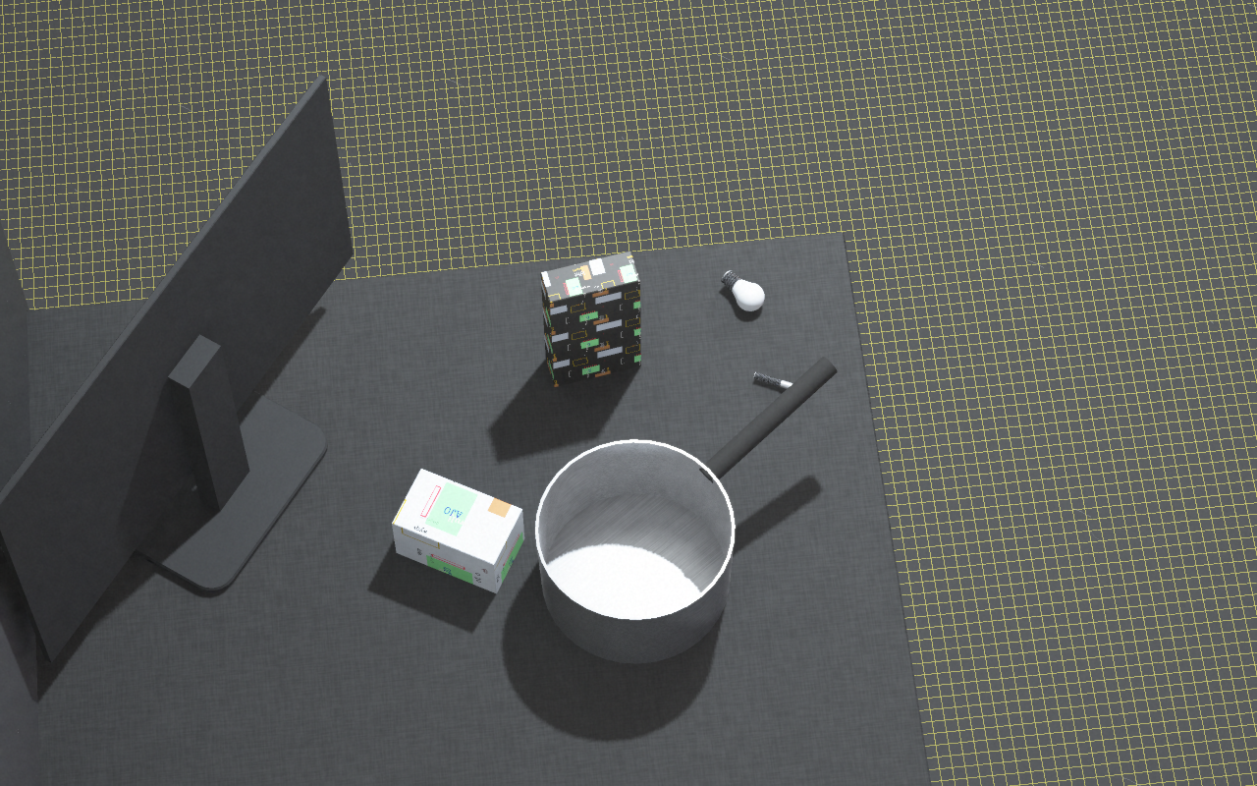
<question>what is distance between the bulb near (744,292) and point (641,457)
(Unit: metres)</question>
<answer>0.26</answer>
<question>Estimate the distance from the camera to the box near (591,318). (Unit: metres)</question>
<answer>3.55</answer>
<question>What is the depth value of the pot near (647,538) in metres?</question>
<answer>3.57</answer>
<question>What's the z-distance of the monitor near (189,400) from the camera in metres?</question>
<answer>3.37</answer>
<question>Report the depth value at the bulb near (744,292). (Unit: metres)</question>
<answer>3.68</answer>
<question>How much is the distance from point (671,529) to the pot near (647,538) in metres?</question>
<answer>0.03</answer>
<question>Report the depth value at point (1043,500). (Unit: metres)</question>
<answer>4.48</answer>
